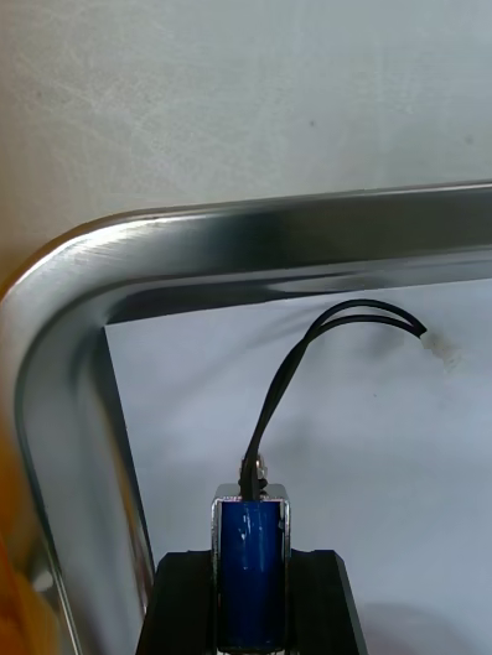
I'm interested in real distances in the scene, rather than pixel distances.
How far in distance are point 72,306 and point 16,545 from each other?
0.177 ft

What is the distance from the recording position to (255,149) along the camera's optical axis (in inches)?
4.31

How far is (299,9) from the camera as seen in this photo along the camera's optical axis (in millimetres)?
103

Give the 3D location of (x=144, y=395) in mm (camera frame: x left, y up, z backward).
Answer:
(25, -17, -121)

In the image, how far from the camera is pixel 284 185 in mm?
112

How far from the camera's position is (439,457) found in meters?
0.131

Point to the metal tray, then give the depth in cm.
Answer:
(316, 232), 8.7 cm

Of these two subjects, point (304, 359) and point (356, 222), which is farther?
point (304, 359)

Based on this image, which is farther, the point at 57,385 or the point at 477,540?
the point at 477,540

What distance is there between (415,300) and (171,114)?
0.234 ft

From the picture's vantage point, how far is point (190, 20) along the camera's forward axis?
10.3cm

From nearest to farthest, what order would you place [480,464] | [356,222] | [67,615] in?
1. [356,222]
2. [67,615]
3. [480,464]

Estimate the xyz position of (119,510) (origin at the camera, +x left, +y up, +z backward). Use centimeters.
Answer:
(3.3, -4.7, -12.5)

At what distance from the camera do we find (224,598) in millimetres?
93

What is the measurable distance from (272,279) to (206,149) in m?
0.036

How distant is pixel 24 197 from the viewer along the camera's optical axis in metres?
0.110

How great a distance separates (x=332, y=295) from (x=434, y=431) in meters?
0.048

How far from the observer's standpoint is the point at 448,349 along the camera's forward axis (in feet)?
0.404
